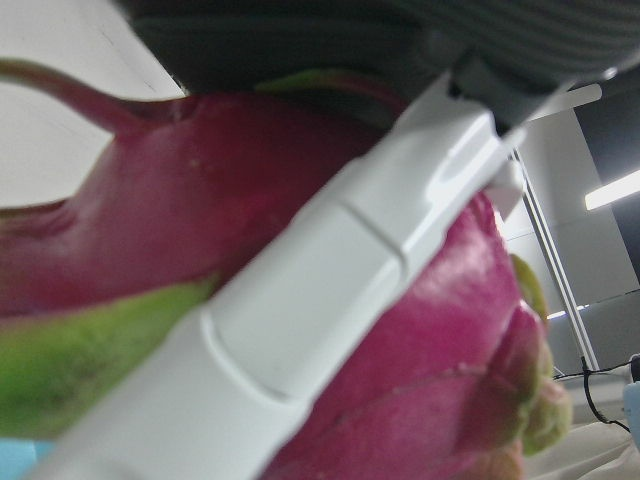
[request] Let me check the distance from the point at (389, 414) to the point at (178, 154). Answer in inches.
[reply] They're about 2.4 in apart.
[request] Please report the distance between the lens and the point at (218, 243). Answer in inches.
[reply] It's roughly 3.1 in from the lens.
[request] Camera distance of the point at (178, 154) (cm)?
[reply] Roughly 8.9 cm from the viewpoint.
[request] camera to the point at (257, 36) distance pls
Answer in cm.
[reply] It's 8.9 cm away.
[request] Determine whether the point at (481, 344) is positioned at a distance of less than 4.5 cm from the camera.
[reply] No
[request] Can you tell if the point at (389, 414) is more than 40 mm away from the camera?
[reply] Yes
